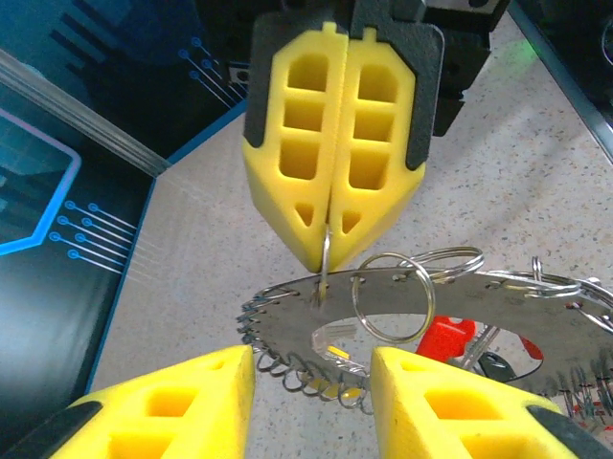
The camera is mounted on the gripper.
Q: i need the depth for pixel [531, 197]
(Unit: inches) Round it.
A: Around 11 inches.
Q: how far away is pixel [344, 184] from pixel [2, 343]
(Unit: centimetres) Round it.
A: Roughly 67 centimetres.
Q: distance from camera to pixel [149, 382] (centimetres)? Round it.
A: Somewhere near 7 centimetres.
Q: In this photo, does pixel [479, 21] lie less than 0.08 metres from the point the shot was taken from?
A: no
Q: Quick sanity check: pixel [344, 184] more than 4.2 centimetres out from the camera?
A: yes
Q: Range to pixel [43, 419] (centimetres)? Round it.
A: Its depth is about 55 centimetres.
